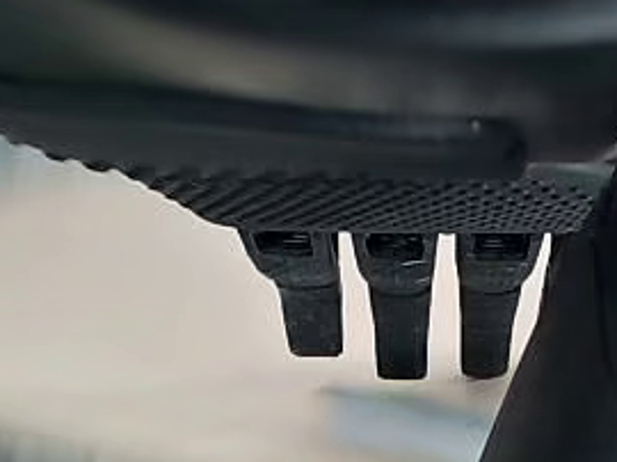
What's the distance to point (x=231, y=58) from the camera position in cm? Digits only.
6.1
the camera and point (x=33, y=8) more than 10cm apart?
nope
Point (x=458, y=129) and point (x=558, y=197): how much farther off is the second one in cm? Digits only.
2.6
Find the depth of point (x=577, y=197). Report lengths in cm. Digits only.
8.8
